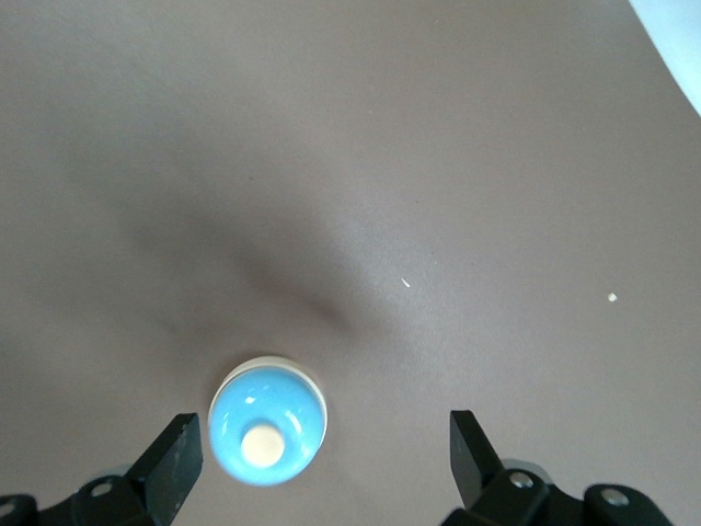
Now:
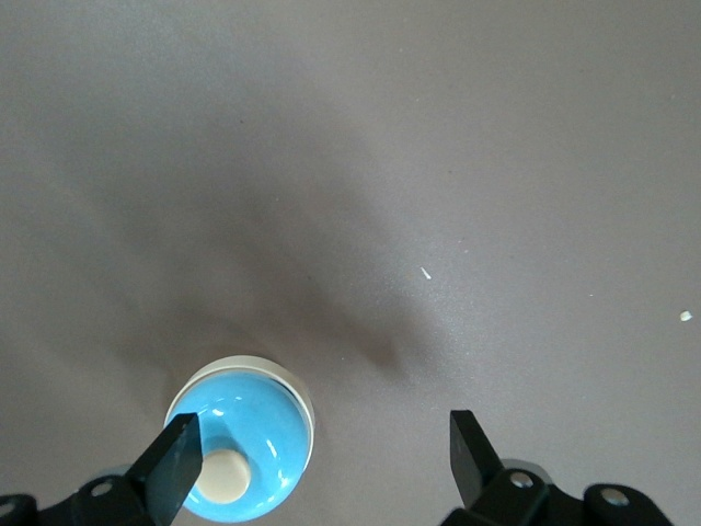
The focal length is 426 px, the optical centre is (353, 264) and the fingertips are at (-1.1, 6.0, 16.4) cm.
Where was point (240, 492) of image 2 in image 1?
[277, 457]
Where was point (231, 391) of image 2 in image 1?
[259, 383]
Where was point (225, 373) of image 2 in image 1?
[252, 370]
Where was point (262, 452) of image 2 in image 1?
[290, 426]
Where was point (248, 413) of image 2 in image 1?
[276, 398]
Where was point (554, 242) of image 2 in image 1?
[504, 249]
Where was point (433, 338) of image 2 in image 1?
[416, 333]
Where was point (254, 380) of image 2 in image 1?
[276, 374]
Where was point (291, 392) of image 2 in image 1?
[306, 381]
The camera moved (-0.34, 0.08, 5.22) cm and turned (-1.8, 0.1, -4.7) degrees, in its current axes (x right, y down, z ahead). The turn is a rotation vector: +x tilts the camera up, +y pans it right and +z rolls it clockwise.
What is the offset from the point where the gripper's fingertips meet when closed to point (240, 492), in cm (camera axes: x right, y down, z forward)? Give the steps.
Same point in image 1: (277, 457)
Lens distortion: small
Corrected for the turn = (277, 457) rotated by (1.8, -0.1, 4.7) degrees = (262, 434)
Shift in y = 434 - 492 = -58 px
Pixels from centre = 434 - 264 = 170 px
Depth = (focal length * move down - pixels from centre * move ahead) / shift = (426 * 0.08 - 170 * 5.22) / (-58) = (34.08 - 887.4) / (-58) = -853.32 / (-58) = 14.7 cm
Right of the camera = (x - centre x) * depth / focal length = (240 - 353) * 14.7 / 426 = -3.9 cm
Down from the camera = (y - centre y) * depth / focal length = (492 - 264) * 14.7 / 426 = 7.9 cm
Offset = (right, down, depth) - fingertips = (-3.9, 7.9, 14.7) - (-1.1, 6.0, 16.4) = (-2.8, 1.9, -1.7) cm
Between the fingers? maybe
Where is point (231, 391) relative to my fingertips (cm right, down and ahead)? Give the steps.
Same point in image 1: (259, 383)
Lens distortion: small
Corrected for the turn = (259, 383) rotated by (1.8, -0.1, 4.7) degrees = (250, 361)
Shift in y = 361 - 391 = -30 px
Pixels from centre = 361 - 264 = 97 px
Depth = (focal length * move down - pixels from centre * move ahead) / shift = (426 * 0.08 - 97 * 5.22) / (-30) = (34.08 - 506.34) / (-30) = -472.26 / (-30) = 15.7 cm
Right of the camera = (x - centre x) * depth / focal length = (231 - 353) * 15.7 / 426 = -4.5 cm
Down from the camera = (y - centre y) * depth / focal length = (391 - 264) * 15.7 / 426 = 4.7 cm
Offset = (right, down, depth) - fingertips = (-4.5, 4.7, 15.7) - (-1.1, 6.0, 16.4) = (-3.4, -1.3, -0.7) cm
Between the fingers? maybe
